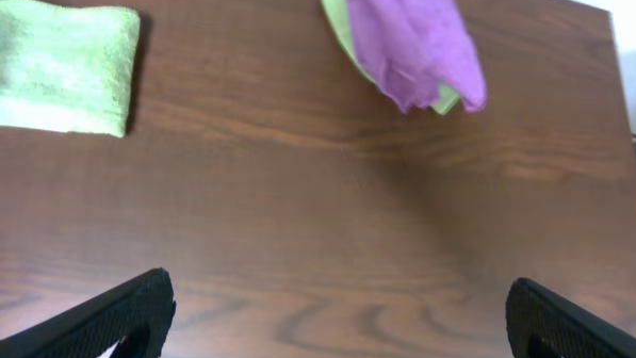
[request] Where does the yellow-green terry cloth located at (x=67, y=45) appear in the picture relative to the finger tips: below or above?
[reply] Above.
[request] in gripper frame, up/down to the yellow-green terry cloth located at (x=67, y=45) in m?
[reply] Up: 0.048 m.
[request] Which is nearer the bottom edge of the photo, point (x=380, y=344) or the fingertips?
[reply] Point (x=380, y=344).
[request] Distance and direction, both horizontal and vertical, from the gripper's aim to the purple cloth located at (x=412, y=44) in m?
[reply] Right: 0.083 m and up: 0.045 m.
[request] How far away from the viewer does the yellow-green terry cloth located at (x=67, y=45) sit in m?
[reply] 0.345 m.
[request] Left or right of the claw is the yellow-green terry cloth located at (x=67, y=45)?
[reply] Left.
